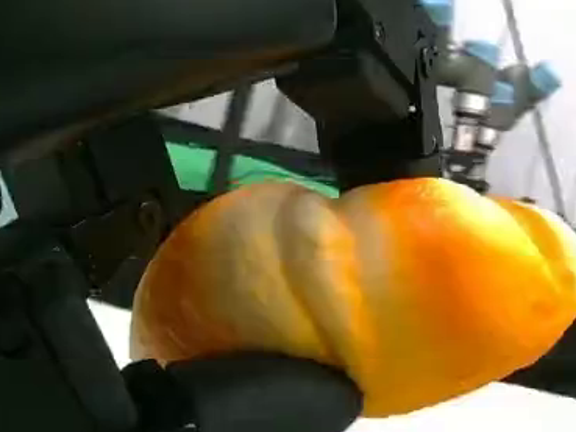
How far off is pixel (553, 404) from pixel (551, 30)?
A) 13.6 feet
B) 8.8 feet
C) 3.7 feet
D) 5.7 feet
D

which one closer to camera, pixel (570, 187) or pixel (553, 404)?
A) pixel (570, 187)
B) pixel (553, 404)
B

Camera distance of pixel (526, 22)?
A) 4.0 feet
B) 9.8 feet
C) 2.5 feet
D) 6.3 feet
D

How far into the scene is pixel (551, 30), counting from the camera?
A) 3.2 feet
B) 6.3 feet
B

How far from pixel (526, 22) is pixel (570, 187)?
A) 3.1 feet
B) 1.8 feet
C) 1.1 feet
B

